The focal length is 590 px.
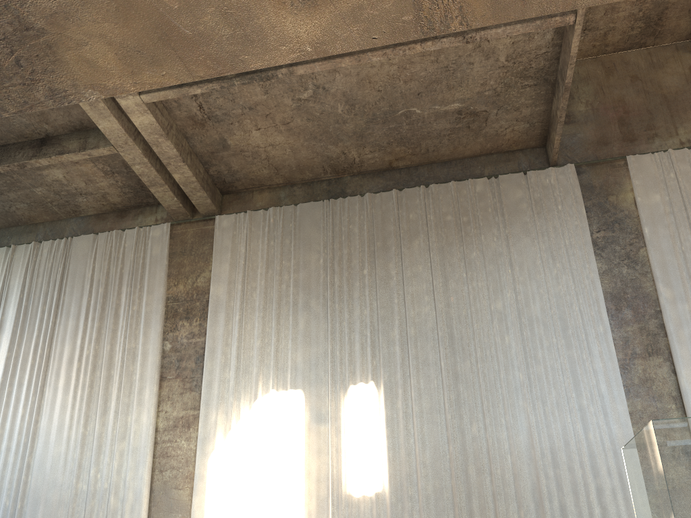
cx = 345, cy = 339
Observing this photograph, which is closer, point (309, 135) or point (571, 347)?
point (571, 347)

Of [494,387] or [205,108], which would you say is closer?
[494,387]

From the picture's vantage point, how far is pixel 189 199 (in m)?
12.9

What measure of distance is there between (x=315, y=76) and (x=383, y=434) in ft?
21.4

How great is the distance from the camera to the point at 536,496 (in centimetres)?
974

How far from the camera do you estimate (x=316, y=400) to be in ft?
36.5

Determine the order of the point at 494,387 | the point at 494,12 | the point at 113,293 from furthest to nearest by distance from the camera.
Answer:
the point at 113,293 → the point at 494,387 → the point at 494,12

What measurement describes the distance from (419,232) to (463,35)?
3828 millimetres

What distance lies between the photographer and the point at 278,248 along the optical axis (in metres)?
12.6

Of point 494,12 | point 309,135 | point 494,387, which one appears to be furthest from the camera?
point 309,135

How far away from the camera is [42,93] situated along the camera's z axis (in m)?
3.77

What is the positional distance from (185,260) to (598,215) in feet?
28.5

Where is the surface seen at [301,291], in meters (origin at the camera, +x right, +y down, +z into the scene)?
(-0.89, -0.97, 12.08)

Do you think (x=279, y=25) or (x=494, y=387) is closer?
(x=279, y=25)

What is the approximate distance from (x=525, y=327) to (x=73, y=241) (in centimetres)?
1028

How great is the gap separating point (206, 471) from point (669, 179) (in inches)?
409

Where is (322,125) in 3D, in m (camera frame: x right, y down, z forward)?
(-0.46, -4.22, 11.72)

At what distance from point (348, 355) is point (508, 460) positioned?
345cm

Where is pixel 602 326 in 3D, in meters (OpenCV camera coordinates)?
(4.60, -0.23, 10.59)

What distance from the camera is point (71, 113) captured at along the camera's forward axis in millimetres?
11260

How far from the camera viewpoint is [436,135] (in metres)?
12.1

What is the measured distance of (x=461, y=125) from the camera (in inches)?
465

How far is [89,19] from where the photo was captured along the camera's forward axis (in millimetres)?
3295
